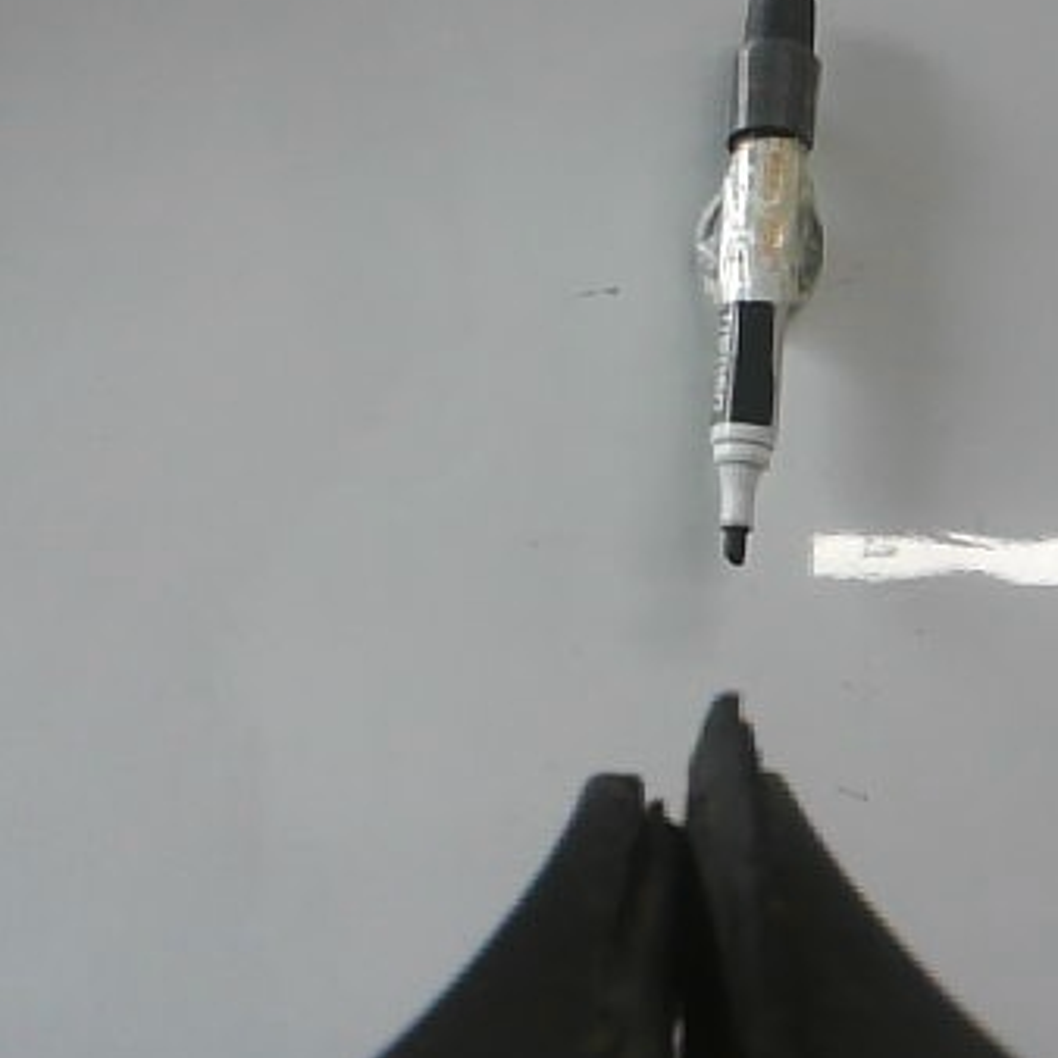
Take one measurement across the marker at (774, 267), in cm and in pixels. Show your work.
True size ~ 2.9 cm
Opposite edges: (699, 267), (821, 267)
Size in pixels = 821 - 699 = 122 px
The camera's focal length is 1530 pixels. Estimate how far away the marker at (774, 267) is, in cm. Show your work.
Depth = focal length * true size / size in pixels = 1530 * 2.9 / 122 = 36.4 cm
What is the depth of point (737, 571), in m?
0.360
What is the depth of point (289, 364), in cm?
36.6
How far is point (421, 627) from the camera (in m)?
0.358
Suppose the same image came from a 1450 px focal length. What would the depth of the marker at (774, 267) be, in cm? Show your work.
Depth = focal length * true size / size in pixels = 1450 * 2.9 / 122 = 34.5 cm
